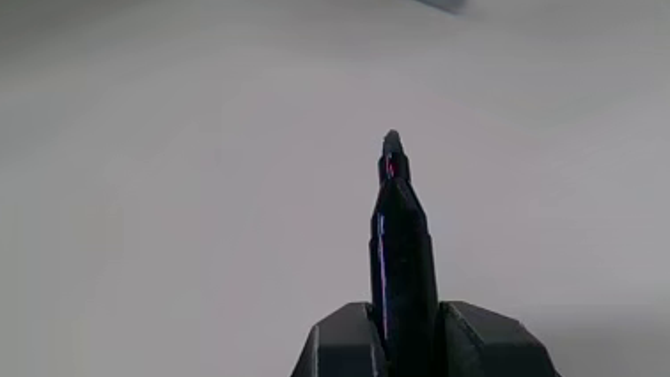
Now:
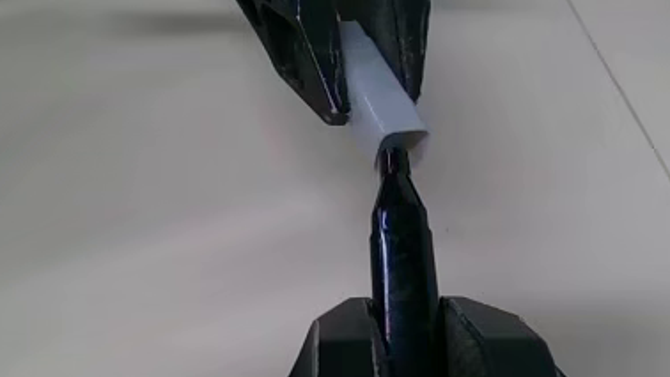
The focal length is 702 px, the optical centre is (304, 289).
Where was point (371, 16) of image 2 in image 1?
moved
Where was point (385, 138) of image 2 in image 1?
moved
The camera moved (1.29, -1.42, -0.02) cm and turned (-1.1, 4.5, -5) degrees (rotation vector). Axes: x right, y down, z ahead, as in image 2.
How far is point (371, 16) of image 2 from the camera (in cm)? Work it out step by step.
Same point in image 1: it moved, so can't triangulate
Depth by eye ≈ 11.4 cm
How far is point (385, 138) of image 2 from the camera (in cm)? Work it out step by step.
Same point in image 1: it moved, so can't triangulate
Depth by eye ≈ 10.3 cm
